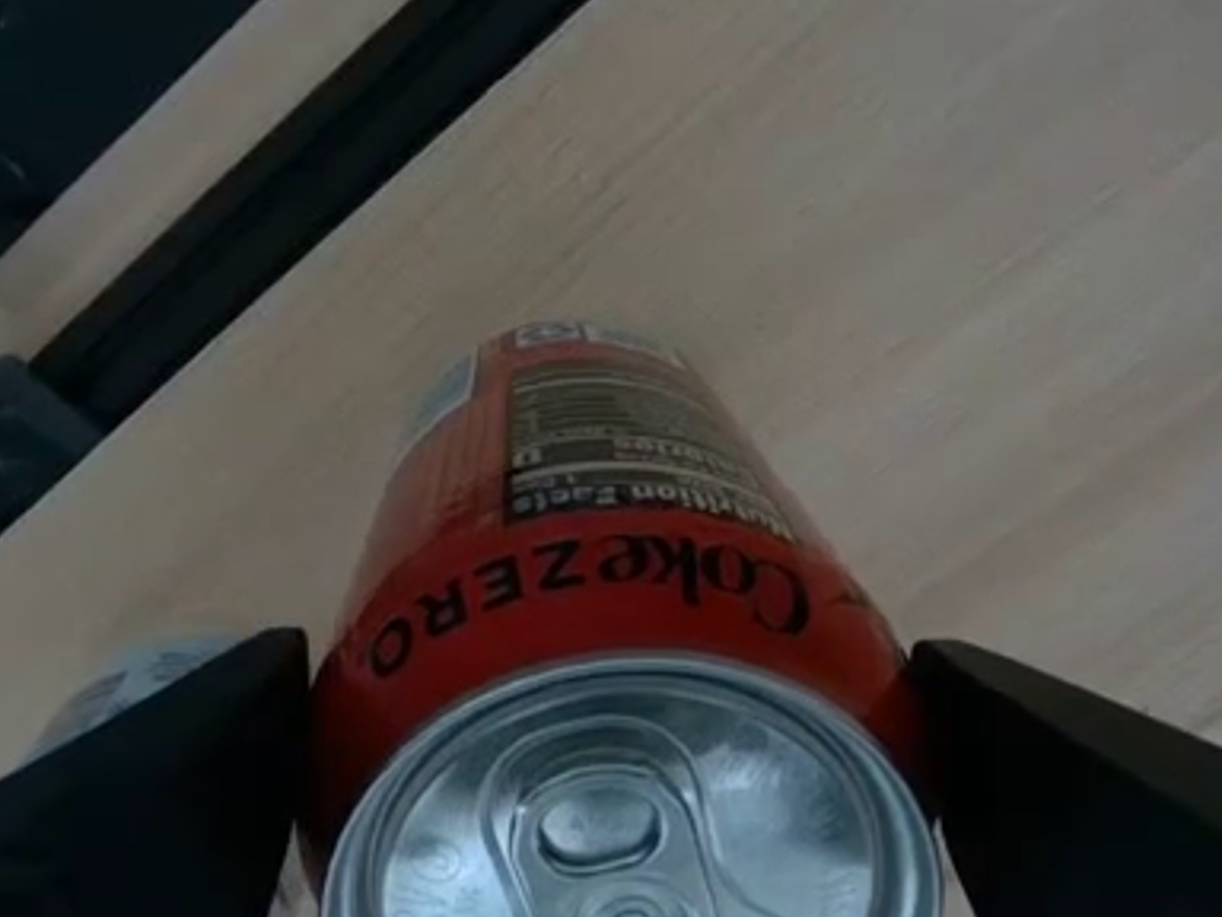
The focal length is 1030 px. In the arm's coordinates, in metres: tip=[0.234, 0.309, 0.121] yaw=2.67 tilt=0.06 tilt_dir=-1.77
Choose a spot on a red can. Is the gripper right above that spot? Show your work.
Red can: pixel (615, 616)
Going straight down, the gripper lands at: (639, 690)
Error right in the picture ~ -0.004 m
Error up in the picture ~ 0.016 m
Picture right, in the arm's axes = (cos(yaw), sin(yaw)) = (cos(2.67), sin(2.67)) = (-0.891, 0.454)
Picture up, in the arm's axes = (-sin(yaw), cos(yaw)) = (-0.454, -0.891)
Move = error right * picture right + error up * picture up = -0.004 * (-0.891, 0.454) + 0.016 * (-0.454, -0.891) = (-0.004, -0.016) m
Target = tip + move = (0.234, 0.309) + (-0.004, -0.016) = (0.230, 0.293) m
Distance to move = sqrt((-0.004)**2 + (-0.016)**2) = 0.016 m
Lined up (within 0.02 m)? 0.016 < 0.02, so yes
